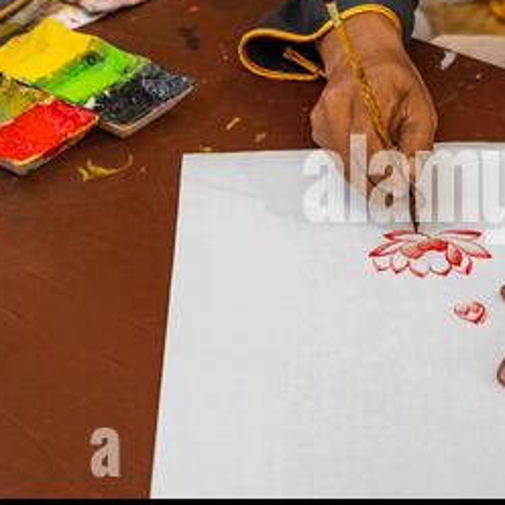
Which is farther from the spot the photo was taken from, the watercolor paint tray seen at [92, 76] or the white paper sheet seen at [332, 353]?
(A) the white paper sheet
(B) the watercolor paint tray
B
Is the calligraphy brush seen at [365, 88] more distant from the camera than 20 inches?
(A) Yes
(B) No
A
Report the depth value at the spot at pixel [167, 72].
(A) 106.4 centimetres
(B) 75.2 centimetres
A
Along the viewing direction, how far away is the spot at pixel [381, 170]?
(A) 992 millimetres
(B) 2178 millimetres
A
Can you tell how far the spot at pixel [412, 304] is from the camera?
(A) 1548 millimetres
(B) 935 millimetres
B
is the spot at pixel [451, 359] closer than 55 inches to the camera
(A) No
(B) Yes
B
